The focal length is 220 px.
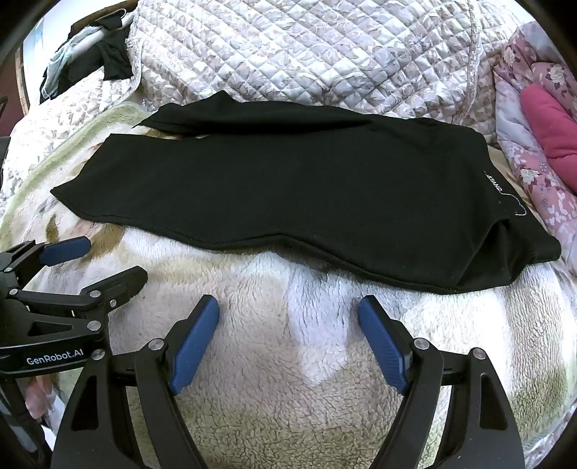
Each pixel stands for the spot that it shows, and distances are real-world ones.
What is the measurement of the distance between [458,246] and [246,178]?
0.172 metres

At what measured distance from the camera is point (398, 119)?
0.247 metres

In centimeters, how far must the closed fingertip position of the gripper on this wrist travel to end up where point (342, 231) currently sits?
5.4

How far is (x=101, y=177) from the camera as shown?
20.7 centimetres

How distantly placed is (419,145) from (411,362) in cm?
24.9

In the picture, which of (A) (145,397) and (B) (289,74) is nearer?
(A) (145,397)

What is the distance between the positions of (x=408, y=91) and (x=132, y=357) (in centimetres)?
50.5

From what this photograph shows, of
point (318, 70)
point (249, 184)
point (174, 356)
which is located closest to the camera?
point (174, 356)

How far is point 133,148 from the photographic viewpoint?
0.243m

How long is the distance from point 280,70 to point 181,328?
0.443 m

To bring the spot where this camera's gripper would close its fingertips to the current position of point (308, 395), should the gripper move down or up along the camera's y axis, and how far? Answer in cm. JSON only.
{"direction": "down", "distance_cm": 3.4}

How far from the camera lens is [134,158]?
229mm

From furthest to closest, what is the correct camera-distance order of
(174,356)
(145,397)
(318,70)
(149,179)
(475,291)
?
(318,70), (149,179), (475,291), (174,356), (145,397)

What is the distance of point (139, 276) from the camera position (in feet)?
0.381

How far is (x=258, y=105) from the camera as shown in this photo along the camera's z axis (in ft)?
1.018

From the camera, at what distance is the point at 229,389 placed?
0.084 meters

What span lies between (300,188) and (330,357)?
0.118 metres

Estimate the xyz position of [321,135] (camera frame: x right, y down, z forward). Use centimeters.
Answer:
(3.8, -11.8, 22.5)

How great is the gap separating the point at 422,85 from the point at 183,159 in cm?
43.6

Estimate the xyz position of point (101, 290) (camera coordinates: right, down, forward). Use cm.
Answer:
(-10.1, 2.7, 8.8)

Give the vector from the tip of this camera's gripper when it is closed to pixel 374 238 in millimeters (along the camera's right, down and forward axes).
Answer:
(53, -39, 2)

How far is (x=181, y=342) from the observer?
7.1 centimetres

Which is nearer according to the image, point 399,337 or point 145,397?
point 145,397

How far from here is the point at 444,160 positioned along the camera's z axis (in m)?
0.195

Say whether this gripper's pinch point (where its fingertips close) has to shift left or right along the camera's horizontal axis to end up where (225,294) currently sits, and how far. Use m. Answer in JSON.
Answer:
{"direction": "left", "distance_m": 0.035}

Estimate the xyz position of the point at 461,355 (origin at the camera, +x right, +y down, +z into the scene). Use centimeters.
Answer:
(7.1, 4.6, 6.0)

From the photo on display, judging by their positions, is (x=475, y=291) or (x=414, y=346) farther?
(x=475, y=291)
